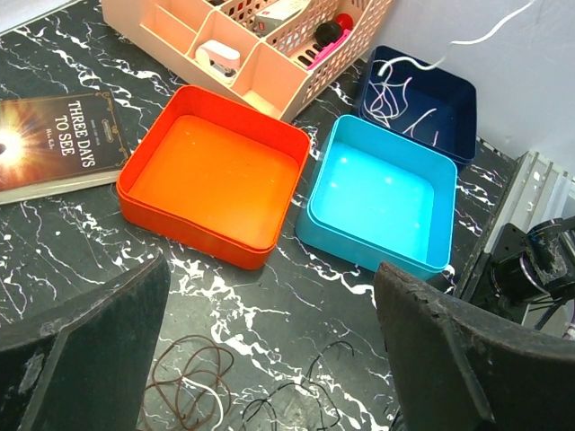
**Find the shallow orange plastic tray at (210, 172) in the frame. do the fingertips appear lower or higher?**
lower

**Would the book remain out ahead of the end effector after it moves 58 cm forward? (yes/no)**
no

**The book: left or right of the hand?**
left

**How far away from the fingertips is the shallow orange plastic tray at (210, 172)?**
37.2 cm

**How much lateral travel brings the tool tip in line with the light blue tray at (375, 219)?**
right 14.0 cm

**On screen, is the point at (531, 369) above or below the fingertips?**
below

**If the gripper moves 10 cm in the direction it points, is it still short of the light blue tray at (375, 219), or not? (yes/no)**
yes

